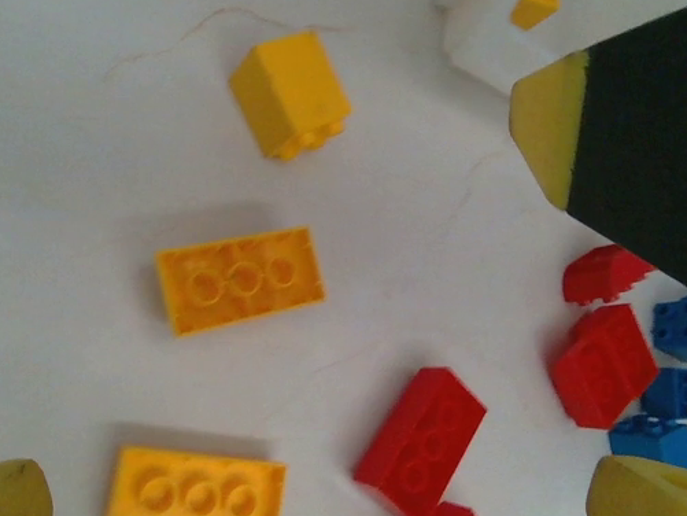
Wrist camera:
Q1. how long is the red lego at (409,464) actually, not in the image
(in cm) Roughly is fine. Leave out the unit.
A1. 6

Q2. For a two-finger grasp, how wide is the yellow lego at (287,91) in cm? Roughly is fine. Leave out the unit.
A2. 4

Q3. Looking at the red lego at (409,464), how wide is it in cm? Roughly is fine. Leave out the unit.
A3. 4

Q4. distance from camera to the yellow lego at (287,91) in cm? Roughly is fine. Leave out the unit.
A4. 21

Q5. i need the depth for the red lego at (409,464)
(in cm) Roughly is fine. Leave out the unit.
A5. 23

